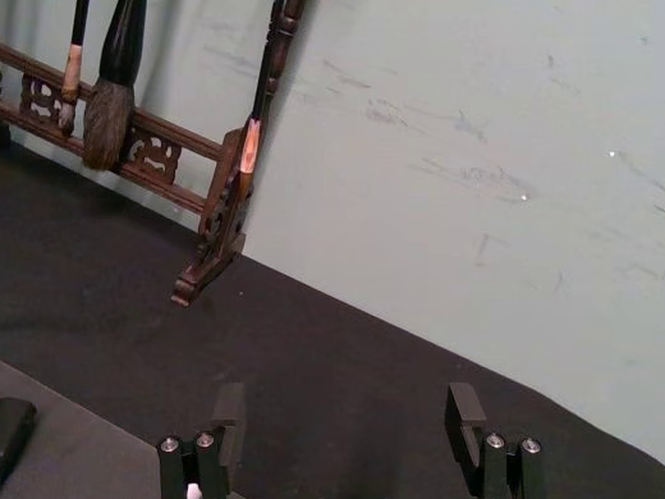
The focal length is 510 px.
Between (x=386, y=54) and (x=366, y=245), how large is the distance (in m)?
0.148

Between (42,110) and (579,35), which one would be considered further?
(42,110)

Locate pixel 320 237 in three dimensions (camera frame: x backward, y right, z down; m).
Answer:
(-0.425, -0.010, -0.010)

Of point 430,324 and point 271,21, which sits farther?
point 430,324

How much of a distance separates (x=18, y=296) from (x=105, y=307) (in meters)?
0.053

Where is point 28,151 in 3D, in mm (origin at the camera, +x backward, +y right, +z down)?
(-468, -289, -93)

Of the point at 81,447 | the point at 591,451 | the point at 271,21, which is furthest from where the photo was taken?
the point at 591,451

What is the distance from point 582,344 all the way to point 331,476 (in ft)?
0.759

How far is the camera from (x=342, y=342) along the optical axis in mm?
391

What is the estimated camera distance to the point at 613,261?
0.369 m

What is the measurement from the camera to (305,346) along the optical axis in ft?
1.225

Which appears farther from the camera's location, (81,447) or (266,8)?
(266,8)

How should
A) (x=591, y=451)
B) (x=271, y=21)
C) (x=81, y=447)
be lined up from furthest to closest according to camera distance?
(x=591, y=451) → (x=271, y=21) → (x=81, y=447)

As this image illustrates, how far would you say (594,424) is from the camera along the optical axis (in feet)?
1.359

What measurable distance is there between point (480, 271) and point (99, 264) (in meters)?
0.291

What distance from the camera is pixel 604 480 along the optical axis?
1.186 feet

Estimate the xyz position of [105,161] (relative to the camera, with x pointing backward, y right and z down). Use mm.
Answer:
(-367, -168, -65)

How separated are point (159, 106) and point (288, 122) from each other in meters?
0.117

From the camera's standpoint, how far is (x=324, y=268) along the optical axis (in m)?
0.434

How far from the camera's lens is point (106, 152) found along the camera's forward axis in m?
0.361

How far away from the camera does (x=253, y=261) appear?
1.468 ft

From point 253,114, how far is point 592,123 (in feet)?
0.751

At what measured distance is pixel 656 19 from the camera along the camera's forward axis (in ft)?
1.017
